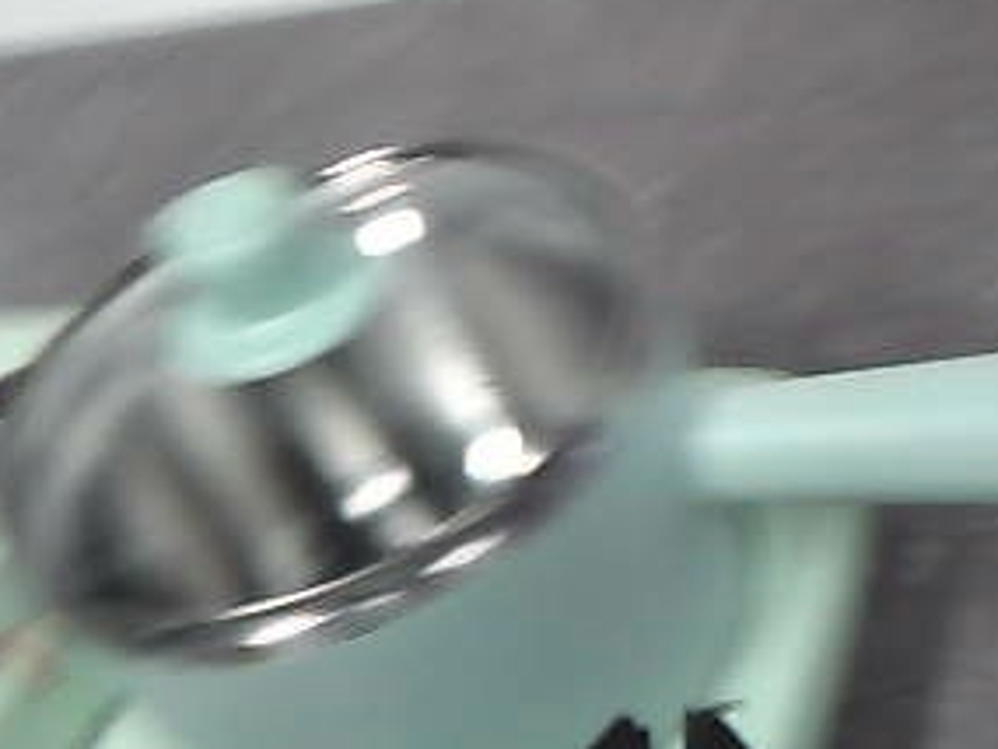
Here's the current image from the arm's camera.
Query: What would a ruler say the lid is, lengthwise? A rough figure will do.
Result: 149mm
